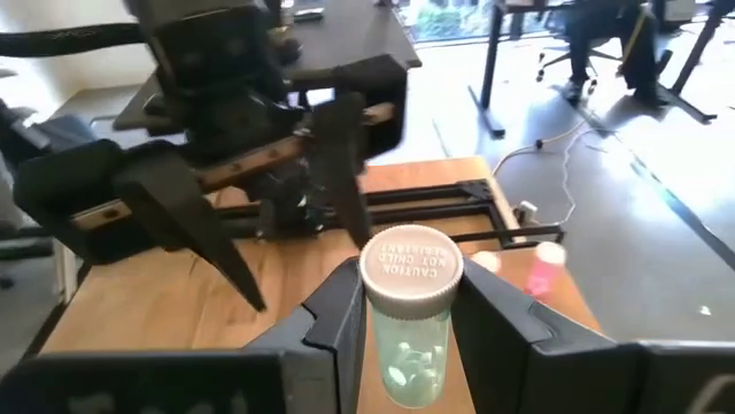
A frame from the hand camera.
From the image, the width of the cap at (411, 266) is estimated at 2.5 centimetres.
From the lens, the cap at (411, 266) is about 9.3 centimetres away.
